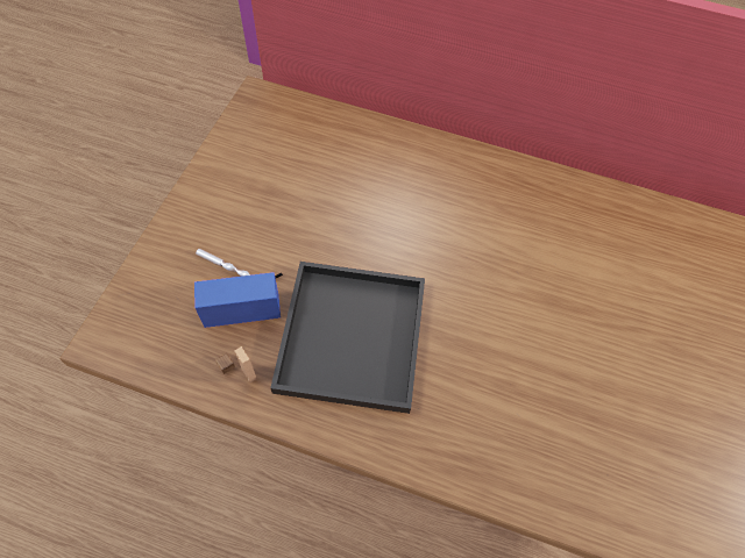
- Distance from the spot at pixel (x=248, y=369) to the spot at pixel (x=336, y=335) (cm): 14.1 centimeters
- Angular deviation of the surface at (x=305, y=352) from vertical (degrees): 90 deg
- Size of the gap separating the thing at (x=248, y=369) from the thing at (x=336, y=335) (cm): 2.5 centimeters
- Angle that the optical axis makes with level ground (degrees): 60 deg
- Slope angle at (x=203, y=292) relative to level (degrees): 0 deg
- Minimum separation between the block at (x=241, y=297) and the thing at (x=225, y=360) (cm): 5.1 centimeters
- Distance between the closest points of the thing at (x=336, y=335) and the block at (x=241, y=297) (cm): 1.2 centimeters
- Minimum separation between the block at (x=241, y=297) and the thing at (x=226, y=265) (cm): 2.6 centimeters
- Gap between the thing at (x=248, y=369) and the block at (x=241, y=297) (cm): 7.0 centimeters
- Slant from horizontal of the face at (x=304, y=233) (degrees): 0 deg
